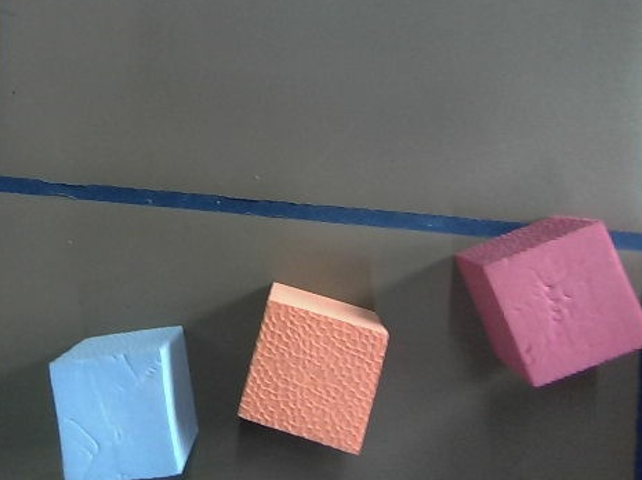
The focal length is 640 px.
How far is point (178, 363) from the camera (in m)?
0.35
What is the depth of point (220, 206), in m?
0.38
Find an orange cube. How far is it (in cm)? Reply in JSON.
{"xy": [321, 349], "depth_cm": 31.0}
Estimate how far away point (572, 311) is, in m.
0.30
